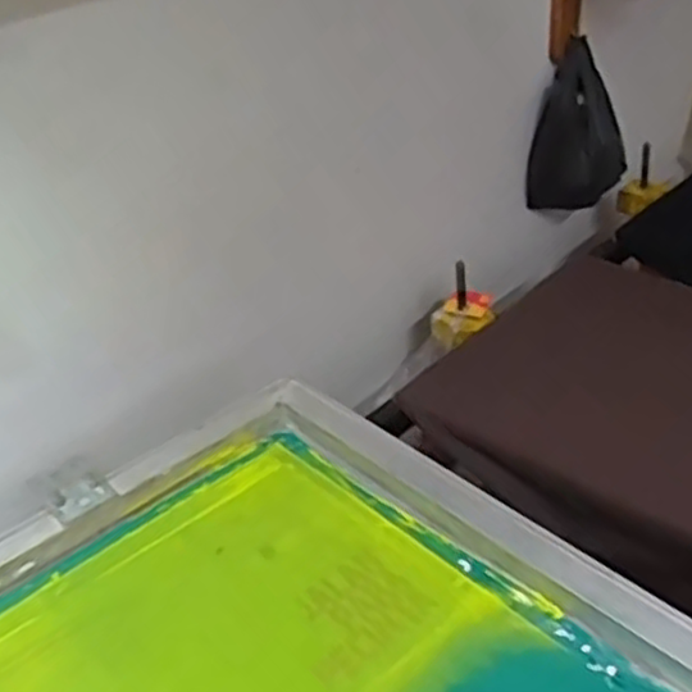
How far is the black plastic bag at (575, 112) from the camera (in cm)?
130.6
